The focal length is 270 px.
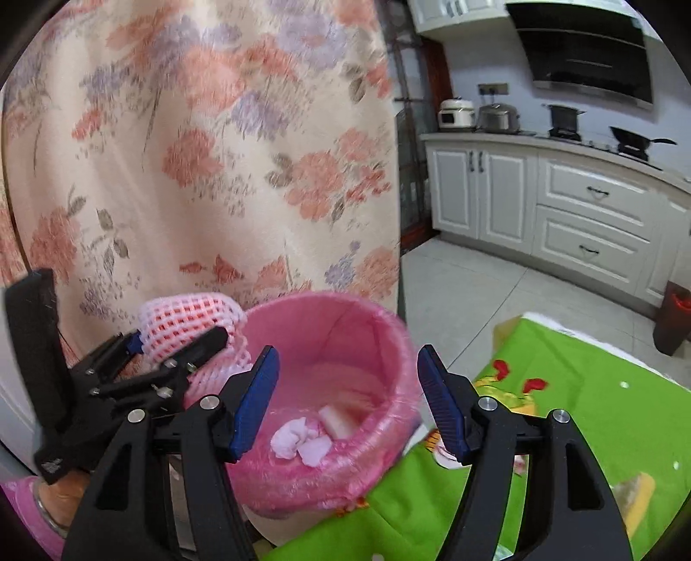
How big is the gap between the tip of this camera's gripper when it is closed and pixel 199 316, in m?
0.13

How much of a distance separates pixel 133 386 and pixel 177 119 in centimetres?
28.9

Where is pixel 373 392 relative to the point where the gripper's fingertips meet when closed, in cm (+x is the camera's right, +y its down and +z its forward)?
(3.7, 11.8, 23.3)

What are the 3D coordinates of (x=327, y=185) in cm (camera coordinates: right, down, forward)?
(-3.1, -15.8, 40.3)

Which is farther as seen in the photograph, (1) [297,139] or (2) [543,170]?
(2) [543,170]

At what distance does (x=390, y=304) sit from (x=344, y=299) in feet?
0.97

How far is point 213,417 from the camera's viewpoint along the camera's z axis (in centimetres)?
7.0

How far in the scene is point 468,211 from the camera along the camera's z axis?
1548 mm

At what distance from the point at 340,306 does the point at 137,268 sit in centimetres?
27.7

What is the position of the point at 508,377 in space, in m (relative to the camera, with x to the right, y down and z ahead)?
(0.178, 0.102, 0.243)

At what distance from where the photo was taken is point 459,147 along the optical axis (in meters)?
1.36

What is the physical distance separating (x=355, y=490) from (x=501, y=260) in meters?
1.72

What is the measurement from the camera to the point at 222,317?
0.622 feet

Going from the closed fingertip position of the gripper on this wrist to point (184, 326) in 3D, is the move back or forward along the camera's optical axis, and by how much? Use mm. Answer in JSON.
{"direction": "forward", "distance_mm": 44}

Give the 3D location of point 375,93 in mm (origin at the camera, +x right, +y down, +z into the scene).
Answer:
(51, -341, 382)

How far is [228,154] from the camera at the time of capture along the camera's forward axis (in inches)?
10.64

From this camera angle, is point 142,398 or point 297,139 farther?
point 297,139

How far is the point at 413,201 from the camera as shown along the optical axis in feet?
6.40

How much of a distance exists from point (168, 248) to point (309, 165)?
23.7cm

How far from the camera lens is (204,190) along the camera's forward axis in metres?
0.27

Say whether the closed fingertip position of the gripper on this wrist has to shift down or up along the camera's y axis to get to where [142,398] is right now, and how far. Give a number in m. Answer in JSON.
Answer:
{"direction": "down", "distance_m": 0.023}

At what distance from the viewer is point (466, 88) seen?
1.50 meters

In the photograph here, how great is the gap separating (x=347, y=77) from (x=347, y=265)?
340 mm

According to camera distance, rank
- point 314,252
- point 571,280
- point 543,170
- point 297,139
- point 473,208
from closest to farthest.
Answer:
1. point 297,139
2. point 314,252
3. point 543,170
4. point 571,280
5. point 473,208

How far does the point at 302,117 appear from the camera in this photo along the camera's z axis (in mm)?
335

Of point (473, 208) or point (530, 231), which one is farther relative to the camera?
point (473, 208)

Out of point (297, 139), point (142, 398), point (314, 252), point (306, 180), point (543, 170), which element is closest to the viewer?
point (142, 398)
